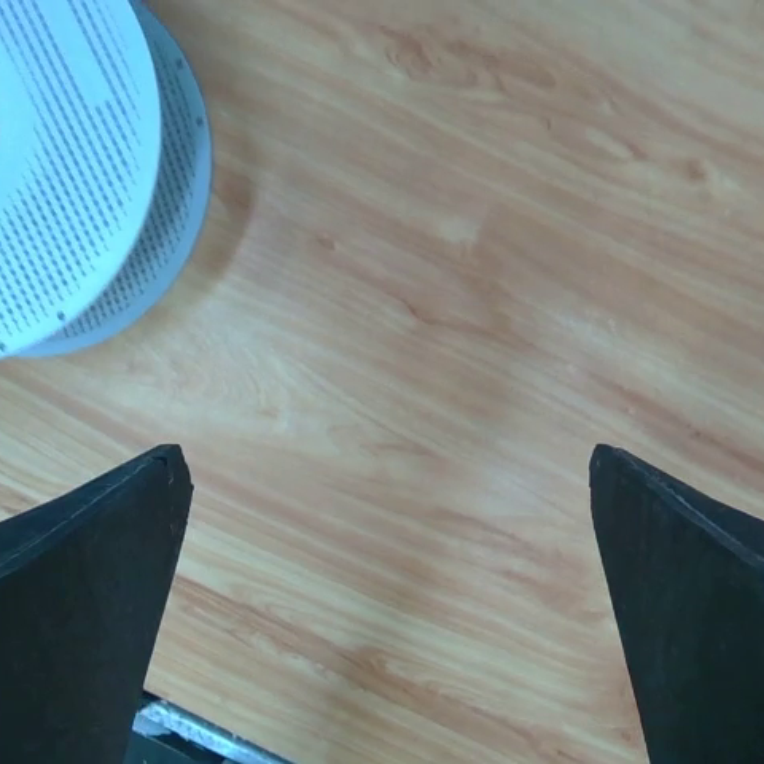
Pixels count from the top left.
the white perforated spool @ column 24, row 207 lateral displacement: Left by 14.7 centimetres.
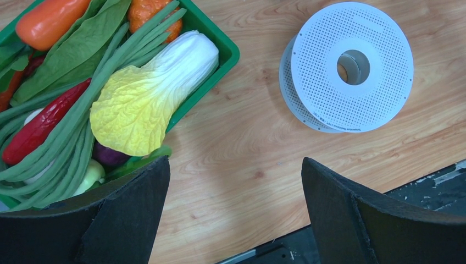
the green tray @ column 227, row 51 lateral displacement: Left by 1.4 centimetres.
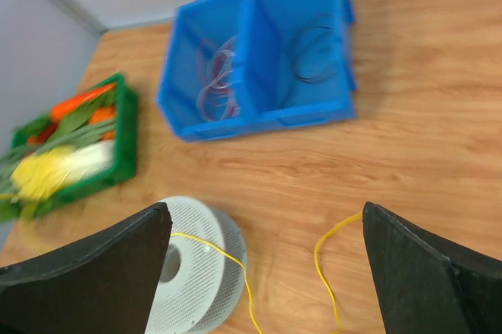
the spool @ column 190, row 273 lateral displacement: Left by 9.6 centimetres.
